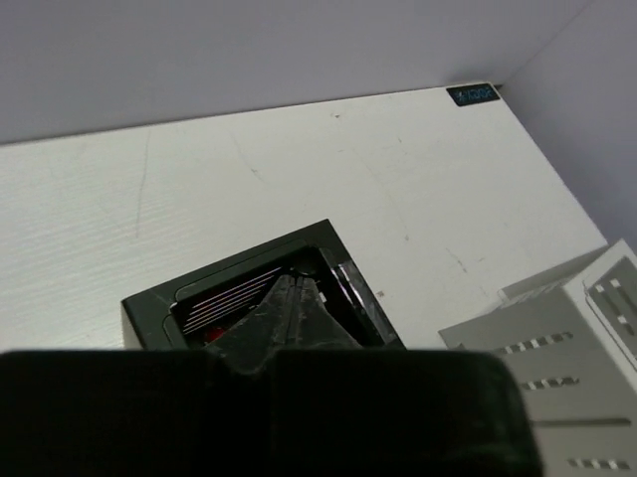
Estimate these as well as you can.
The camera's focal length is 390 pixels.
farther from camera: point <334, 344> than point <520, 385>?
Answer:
No
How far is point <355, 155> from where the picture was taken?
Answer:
Approx. 0.420 metres
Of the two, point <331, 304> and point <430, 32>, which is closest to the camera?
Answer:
Point <331, 304>
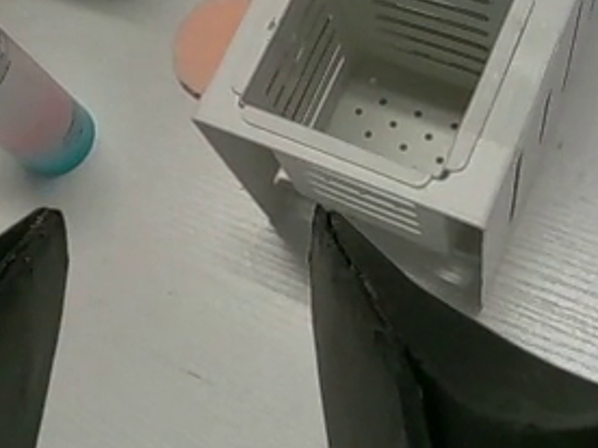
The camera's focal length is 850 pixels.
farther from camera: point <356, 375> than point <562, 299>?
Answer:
No
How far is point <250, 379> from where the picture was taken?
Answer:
Approx. 0.399 metres
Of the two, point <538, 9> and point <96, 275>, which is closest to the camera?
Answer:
Point <538, 9>
